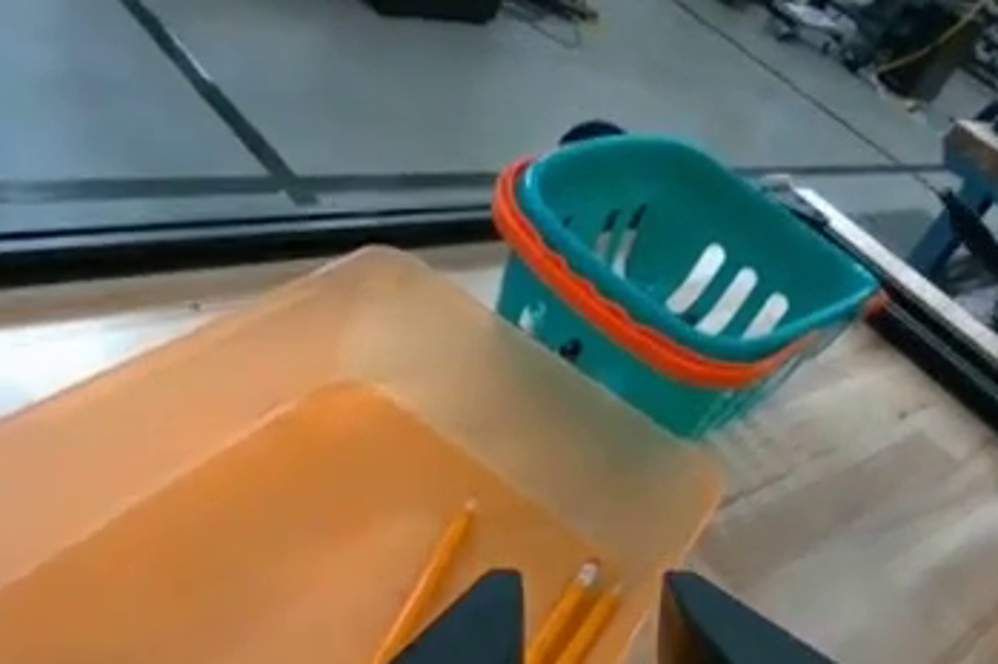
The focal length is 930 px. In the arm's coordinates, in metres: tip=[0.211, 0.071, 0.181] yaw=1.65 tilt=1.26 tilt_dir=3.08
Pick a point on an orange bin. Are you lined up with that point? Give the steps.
Orange bin: pixel (135, 562)
Spot straight below the gripper: below the image
Offset right in the image ~ -0.076 m
Offset up in the image ~ 0.154 m
Image right, in the arm's axes = (cos(yaw), sin(yaw)) = (cos(1.65), sin(1.65)) = (-0.079, 0.997)
Image up, in the arm's axes = (-sin(yaw), cos(yaw)) = (-0.997, -0.079)
Move = offset right * image right + offset up * image up = -0.076 * (-0.079, 0.997) + 0.154 * (-0.997, -0.079) = (-0.148, -0.088) m
Goal = tip + move = (0.211, 0.071) + (-0.148, -0.088) = (0.063, -0.017) m
Distance to move = sqrt((-0.148)**2 + (-0.088)**2) = 0.172 m
Lined up (within 0.02 m)? 0.172 >= 0.02, so no
